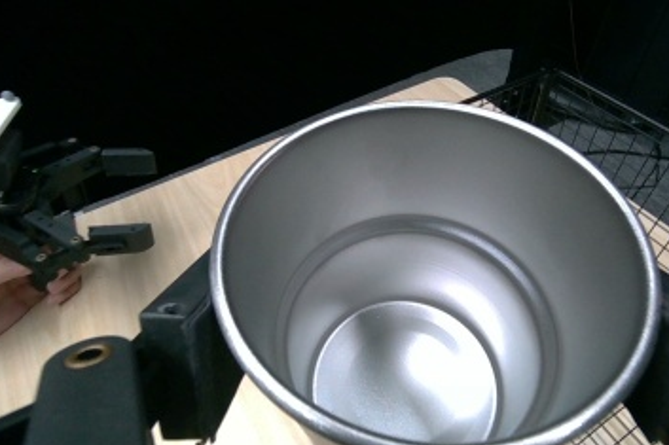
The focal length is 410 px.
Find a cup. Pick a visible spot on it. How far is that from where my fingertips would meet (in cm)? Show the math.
Where the fingertips would meet: at (407, 251), depth ≈ 11.2 cm
Cup: at (433, 275), depth ≈ 11.4 cm
Forward = object depth - fingertip depth = 11.4 - 11.2 = 0.2 cm
Right of the fingertips ≈ 0.7 cm
Down from the fingertips ≈ 0.7 cm
Straight-line distance = √(forward² + right² + down²) = √(0.2² + 0.7² + 0.7²) = 1.0 cm
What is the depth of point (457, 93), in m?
0.565
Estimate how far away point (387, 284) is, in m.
0.116
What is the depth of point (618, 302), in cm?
6.8
